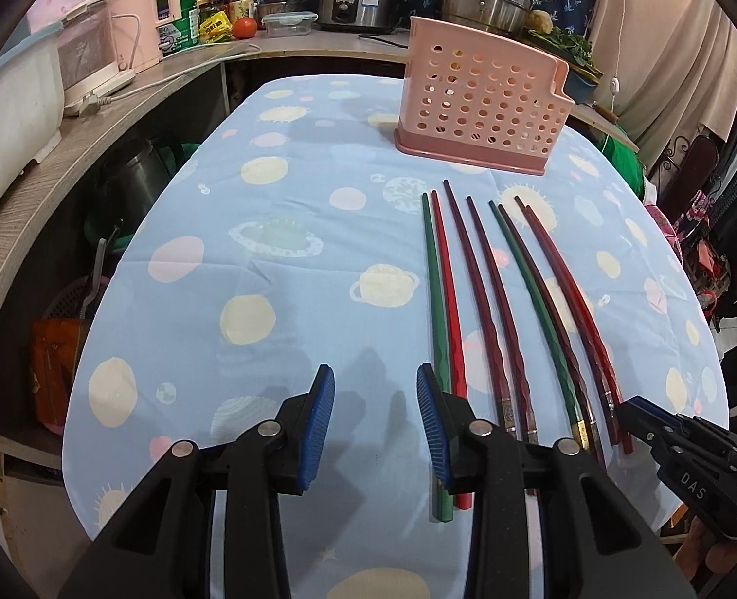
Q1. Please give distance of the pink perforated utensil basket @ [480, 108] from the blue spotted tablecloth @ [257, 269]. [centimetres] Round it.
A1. 25 cm

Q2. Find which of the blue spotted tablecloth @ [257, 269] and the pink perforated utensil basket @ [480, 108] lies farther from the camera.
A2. the pink perforated utensil basket

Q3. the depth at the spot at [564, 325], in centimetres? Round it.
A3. 19 cm

